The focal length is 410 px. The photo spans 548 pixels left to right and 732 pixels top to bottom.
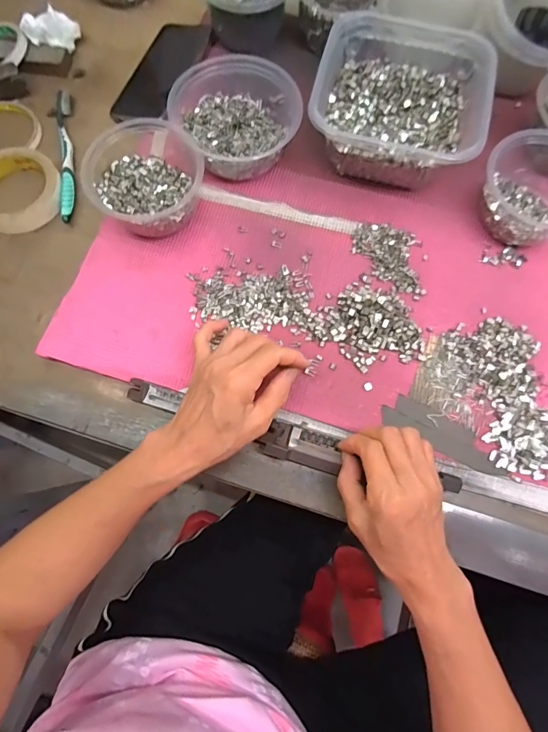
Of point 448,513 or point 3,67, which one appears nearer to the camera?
point 448,513

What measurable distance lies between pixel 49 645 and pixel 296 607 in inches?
22.85

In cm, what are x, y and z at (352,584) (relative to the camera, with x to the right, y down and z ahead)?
(17.9, 50.0, 93.0)

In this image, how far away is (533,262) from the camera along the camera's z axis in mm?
432

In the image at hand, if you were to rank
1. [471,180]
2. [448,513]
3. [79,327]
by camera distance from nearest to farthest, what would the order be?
[448,513]
[79,327]
[471,180]

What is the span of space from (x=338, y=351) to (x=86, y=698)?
15.90 inches

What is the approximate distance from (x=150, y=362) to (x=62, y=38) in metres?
0.44

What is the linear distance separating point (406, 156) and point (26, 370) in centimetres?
43.3

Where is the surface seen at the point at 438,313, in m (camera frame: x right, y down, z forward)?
(0.169, -0.054, 0.417)

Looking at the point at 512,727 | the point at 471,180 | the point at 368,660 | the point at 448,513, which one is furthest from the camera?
the point at 368,660

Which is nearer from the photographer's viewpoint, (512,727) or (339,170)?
(512,727)

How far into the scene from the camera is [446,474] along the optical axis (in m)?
0.37

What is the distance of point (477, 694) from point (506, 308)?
1.092ft

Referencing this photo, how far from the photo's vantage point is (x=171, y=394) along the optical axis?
38.5 cm

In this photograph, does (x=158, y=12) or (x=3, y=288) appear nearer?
(x=3, y=288)

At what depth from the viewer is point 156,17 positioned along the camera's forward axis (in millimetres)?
541

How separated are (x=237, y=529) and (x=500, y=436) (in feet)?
1.21

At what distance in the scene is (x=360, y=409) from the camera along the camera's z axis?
0.39 m

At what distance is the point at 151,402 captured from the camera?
0.39 m

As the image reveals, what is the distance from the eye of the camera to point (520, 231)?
0.41 meters

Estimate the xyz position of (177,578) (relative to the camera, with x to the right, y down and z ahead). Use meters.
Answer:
(-0.126, 0.278, 0.531)

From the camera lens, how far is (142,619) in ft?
1.62

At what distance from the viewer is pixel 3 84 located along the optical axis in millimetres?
479
